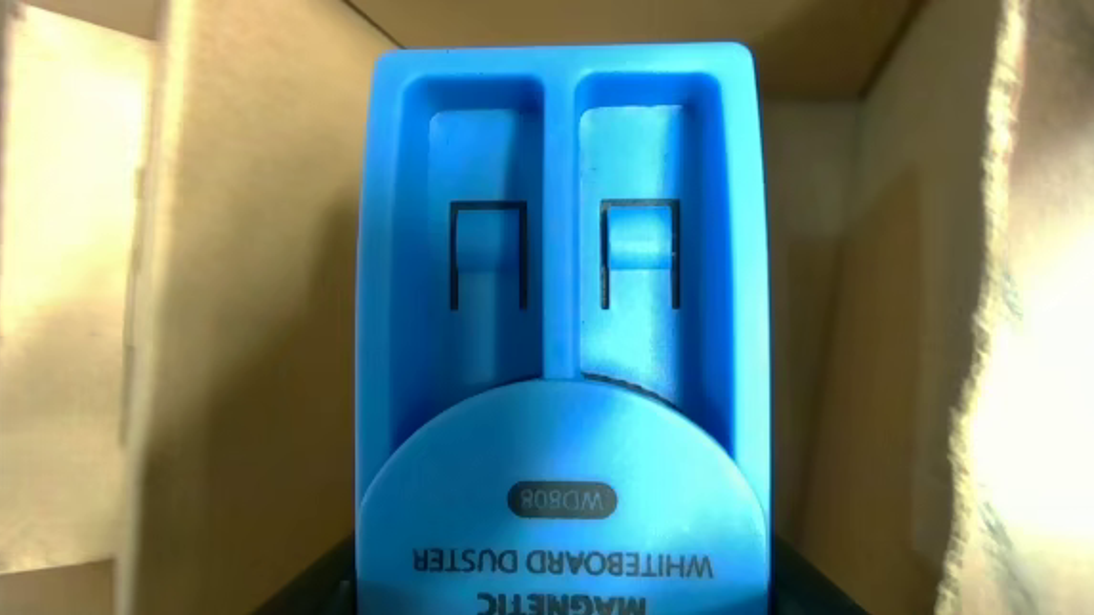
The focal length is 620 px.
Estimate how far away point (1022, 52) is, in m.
0.163
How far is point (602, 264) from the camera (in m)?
0.082
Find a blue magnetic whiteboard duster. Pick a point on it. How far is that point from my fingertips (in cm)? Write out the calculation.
Where the fingertips would meet: at (548, 564), depth ≈ 9.5 cm
Blue magnetic whiteboard duster: at (564, 350), depth ≈ 7.3 cm
Ahead = object depth - fingertip depth = 7.3 - 9.5 = -2.2 cm
Right of the fingertips ≈ 0.2 cm
Down from the fingertips ≈ -3.3 cm
Distance = √(ahead² + right² + down²) = √((-2.2)² + 0.2² + (-3.3)²) = 4.0 cm
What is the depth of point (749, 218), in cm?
7.5
